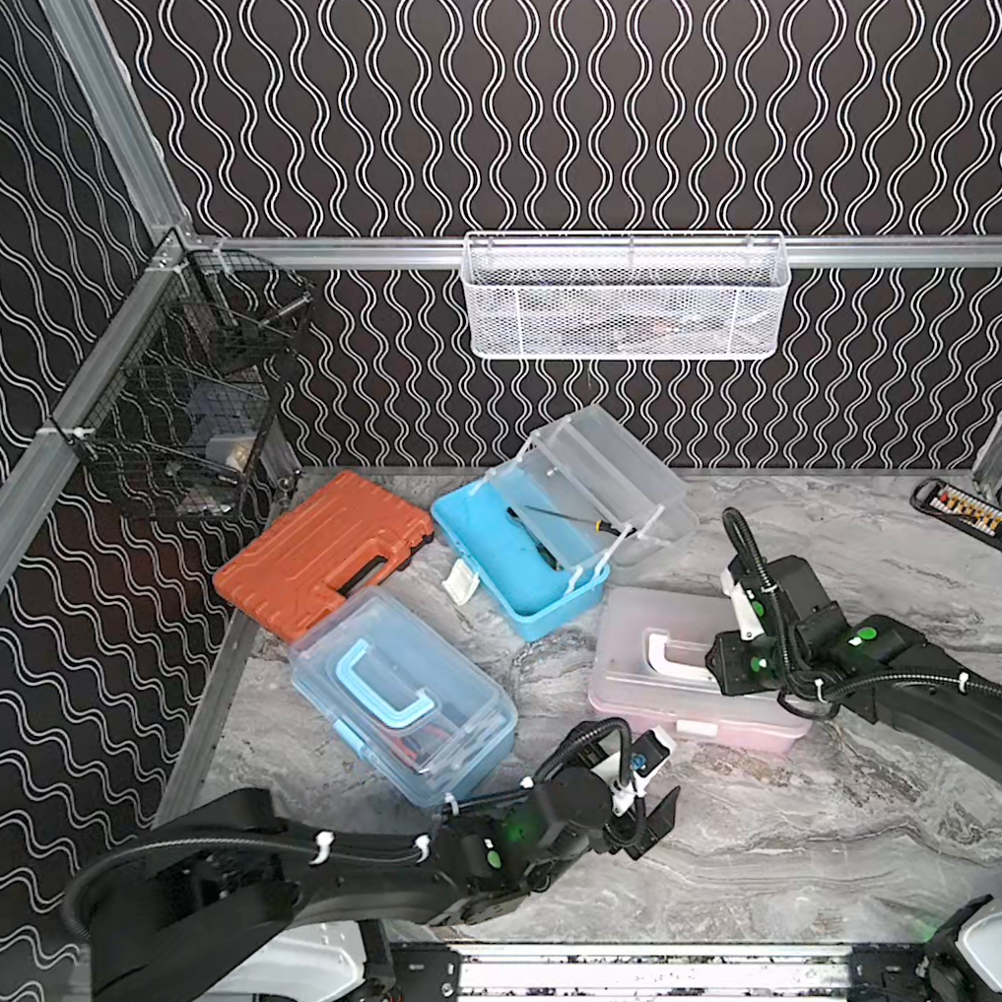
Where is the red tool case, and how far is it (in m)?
(363, 532), 1.078 m
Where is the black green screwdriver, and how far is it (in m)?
(517, 517), 1.060 m
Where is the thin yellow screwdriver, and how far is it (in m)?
(600, 526), 1.042 m
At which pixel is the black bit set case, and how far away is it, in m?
(954, 505), 1.164 m
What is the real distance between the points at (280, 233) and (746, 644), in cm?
78.5
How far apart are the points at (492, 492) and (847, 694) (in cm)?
65.4
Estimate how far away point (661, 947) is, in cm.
79.3
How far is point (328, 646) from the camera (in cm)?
88.8
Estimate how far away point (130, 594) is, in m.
0.857
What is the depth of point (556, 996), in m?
0.769
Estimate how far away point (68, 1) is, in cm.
72.7
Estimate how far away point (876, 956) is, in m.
0.777
